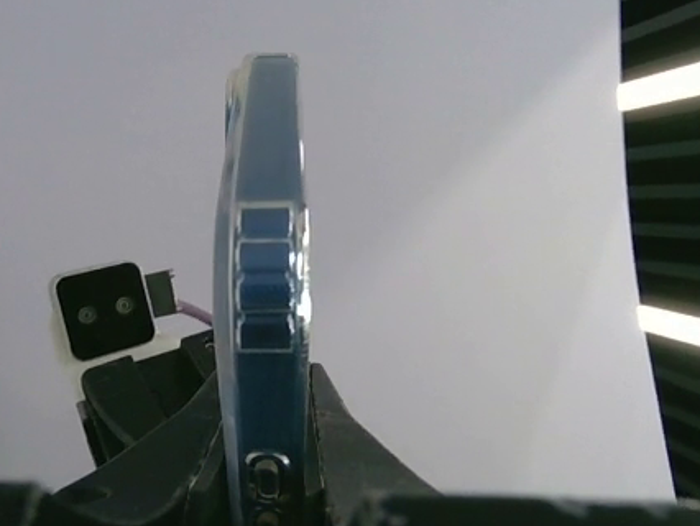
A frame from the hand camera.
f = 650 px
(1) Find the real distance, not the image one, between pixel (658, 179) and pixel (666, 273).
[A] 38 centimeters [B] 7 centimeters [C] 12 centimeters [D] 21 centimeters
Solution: A
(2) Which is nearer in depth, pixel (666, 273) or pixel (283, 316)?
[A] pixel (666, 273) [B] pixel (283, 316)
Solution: B
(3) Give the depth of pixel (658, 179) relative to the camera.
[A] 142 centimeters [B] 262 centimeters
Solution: B
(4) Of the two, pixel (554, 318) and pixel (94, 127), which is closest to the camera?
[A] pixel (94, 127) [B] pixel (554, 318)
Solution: A
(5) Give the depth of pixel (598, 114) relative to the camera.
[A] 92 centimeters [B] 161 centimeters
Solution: A
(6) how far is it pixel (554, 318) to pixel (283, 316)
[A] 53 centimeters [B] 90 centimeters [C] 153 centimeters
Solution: B
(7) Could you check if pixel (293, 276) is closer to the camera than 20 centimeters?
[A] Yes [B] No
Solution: A
